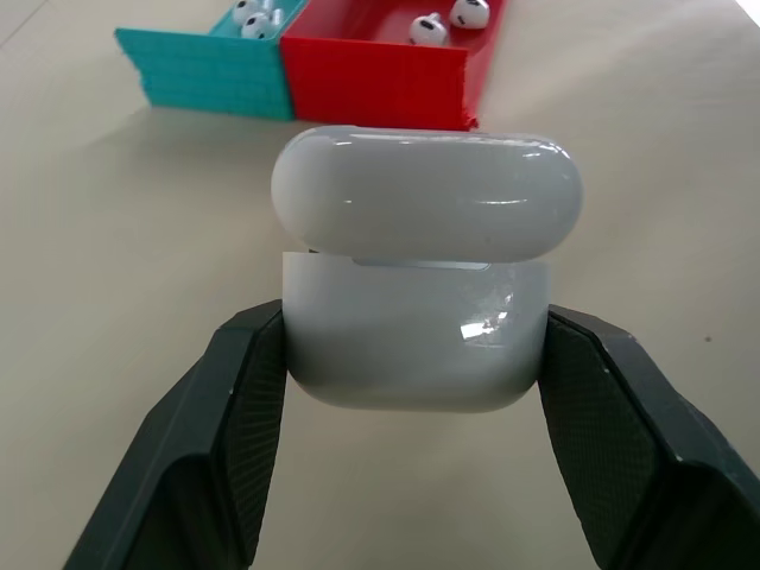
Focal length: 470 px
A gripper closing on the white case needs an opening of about 2.7 centimetres.
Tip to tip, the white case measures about 4.8 centimetres.
